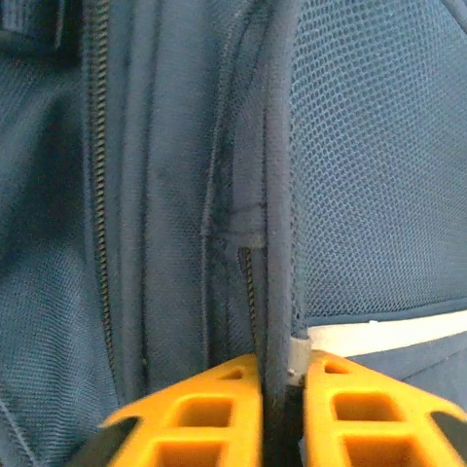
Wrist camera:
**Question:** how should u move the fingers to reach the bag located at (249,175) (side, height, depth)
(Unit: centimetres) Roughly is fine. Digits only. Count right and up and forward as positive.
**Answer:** [-1, +5, +1]

